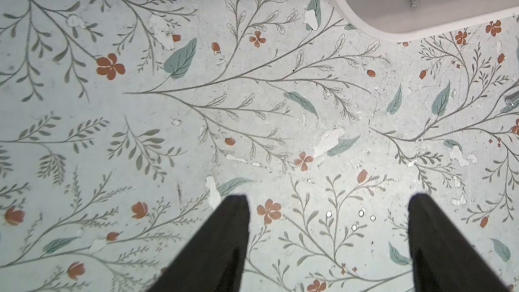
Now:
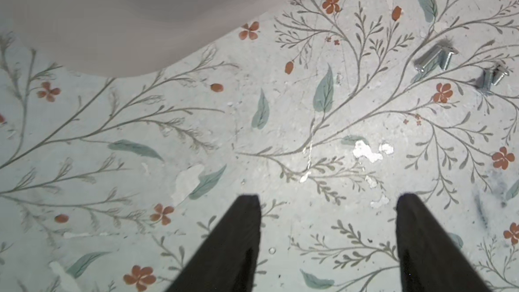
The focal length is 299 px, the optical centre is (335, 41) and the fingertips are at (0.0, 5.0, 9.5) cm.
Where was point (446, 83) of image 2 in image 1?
out of view
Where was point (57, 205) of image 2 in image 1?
[231, 129]
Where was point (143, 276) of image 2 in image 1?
[272, 210]
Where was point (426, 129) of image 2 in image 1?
[502, 152]
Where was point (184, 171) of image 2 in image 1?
[329, 131]
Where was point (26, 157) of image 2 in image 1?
[224, 83]
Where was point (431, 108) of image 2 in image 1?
[509, 136]
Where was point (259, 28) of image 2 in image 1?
[411, 39]
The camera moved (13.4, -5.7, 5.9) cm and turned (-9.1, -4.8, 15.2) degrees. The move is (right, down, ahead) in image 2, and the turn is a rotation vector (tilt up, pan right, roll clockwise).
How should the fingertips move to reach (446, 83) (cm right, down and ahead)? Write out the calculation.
Match in image 1: out of view, so can't triangulate
Estimated depth ≈ 22.4 cm
Right of the camera ≈ 8.4 cm
Down from the camera ≈ 2.9 cm
Offset = (right, down, depth) - fingertips = (8.4, 2.9, 22.4) - (0.0, 5.0, 9.5) = (8.4, -2.1, 12.9) cm
Is that point where the fingertips would close? no
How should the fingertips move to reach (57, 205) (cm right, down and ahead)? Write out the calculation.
Match in image 1: (231, 129)
Lens distortion: small
With the camera's turn undone = (231, 129) rotated by (9.1, 4.8, -15.2) degrees = (280, 98)
Disparity in x = 280 - 57 = 223 px
Pixels from centre = 280 - 335 = -55 px
Depth = (focal length * move right - pixels from centre * move ahead) / disparity = (299 * 13.4 - (-55) * 5.9) / 223 = (4006.6 - (-324.5)) / 223 = 4331.1 / 223 = 19.4 cm
Right of the camera ≈ -18.1 cm
Down from the camera ≈ 10.0 cm
Offset = (right, down, depth) - fingertips = (-18.1, 10.0, 19.4) - (0.0, 5.0, 9.5) = (-18.1, 5.0, 9.9) cm
Is that point where the fingertips would close? no
